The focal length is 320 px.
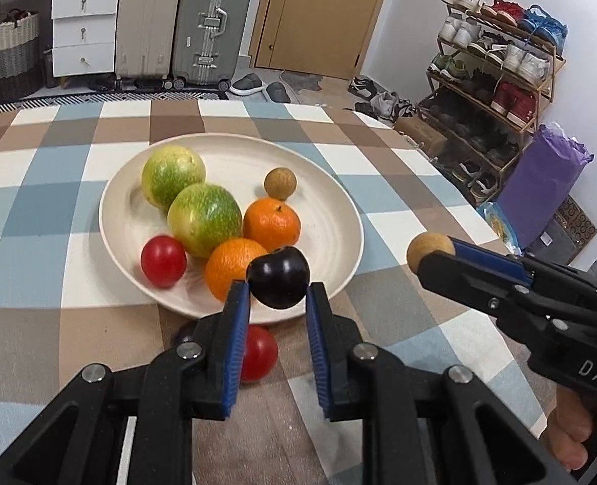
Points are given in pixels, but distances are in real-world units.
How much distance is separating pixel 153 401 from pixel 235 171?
1.004 feet

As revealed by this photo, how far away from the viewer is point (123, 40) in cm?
129.4

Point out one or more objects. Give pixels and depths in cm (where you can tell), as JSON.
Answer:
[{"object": "small brown longan", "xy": [280, 183], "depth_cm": 31.5}, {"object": "shoe rack", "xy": [491, 78], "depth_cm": 145.8}, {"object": "table", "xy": [5, 216]}, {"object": "cream plate", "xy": [333, 216], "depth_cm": 32.4}, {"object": "dark plum", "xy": [279, 276], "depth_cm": 13.2}, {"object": "red tomato", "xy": [164, 261], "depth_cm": 20.5}]

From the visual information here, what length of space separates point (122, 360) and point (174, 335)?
4.4 cm

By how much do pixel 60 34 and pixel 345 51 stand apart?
2.570m

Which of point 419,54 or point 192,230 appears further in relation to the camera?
point 419,54

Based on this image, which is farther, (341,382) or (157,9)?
(157,9)

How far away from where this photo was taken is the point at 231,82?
1.893 m

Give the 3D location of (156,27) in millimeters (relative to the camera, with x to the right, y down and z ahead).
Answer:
(-777, -1172, 1311)

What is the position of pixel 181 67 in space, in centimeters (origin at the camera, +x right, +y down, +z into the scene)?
(-67.9, -101.6, 154.6)

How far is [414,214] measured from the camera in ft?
1.300

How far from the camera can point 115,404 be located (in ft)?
0.204

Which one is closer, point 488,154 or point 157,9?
point 157,9

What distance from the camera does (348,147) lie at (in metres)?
0.476

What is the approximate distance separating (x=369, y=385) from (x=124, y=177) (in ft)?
0.920

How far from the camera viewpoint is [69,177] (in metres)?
0.272

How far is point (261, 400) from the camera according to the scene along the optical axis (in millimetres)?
193

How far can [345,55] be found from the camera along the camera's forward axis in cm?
276.7
